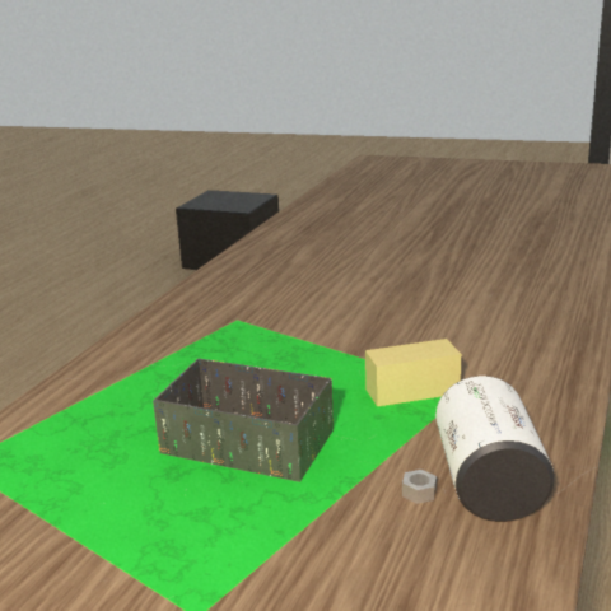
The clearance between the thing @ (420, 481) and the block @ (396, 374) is 13.0 centimetres.
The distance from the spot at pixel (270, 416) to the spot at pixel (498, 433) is 24.5 centimetres.
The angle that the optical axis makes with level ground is 23 degrees.
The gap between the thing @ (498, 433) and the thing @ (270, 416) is 9.7 centimetres.
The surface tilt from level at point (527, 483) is 90 degrees.
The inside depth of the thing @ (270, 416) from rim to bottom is 5.4 centimetres.
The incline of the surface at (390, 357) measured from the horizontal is 0 degrees.
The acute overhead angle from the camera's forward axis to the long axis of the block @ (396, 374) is 77 degrees.
